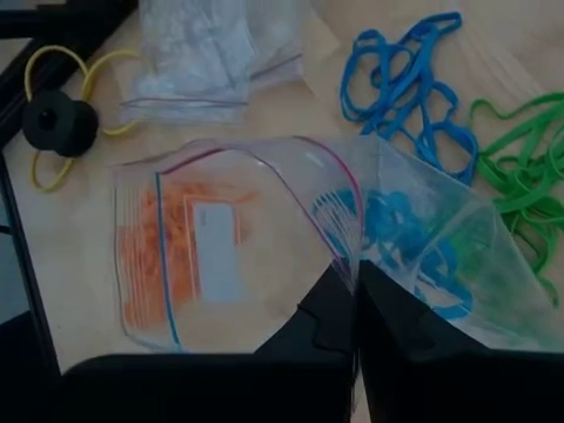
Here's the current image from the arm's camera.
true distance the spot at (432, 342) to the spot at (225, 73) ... 355 mm
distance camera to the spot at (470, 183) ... 254 mm
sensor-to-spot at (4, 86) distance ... 516 mm
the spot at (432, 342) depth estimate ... 58 mm
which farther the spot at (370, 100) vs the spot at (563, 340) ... the spot at (370, 100)
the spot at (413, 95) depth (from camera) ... 285 mm
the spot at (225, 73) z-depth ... 369 mm
